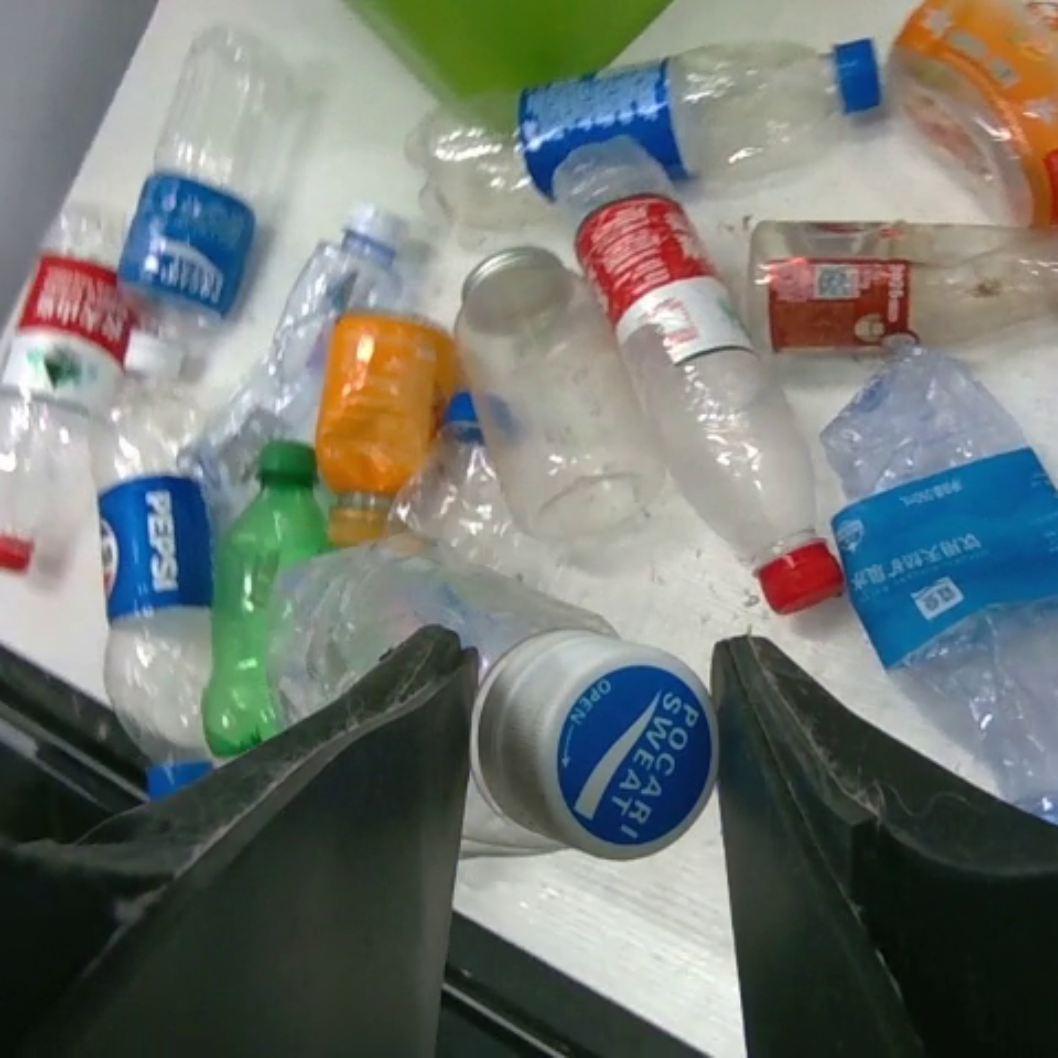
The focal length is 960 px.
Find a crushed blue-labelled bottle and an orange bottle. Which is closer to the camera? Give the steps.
Crushed blue-labelled bottle: at (970, 571), depth ~ 35.4 cm
Orange bottle: at (393, 369), depth ~ 46.5 cm
Depths: 35.4 < 46.5
Closer to the camera: crushed blue-labelled bottle
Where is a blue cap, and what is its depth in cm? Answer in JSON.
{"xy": [860, 71], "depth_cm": 42.8}
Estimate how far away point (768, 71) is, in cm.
43.7
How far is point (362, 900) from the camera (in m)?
0.082
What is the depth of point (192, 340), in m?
0.580
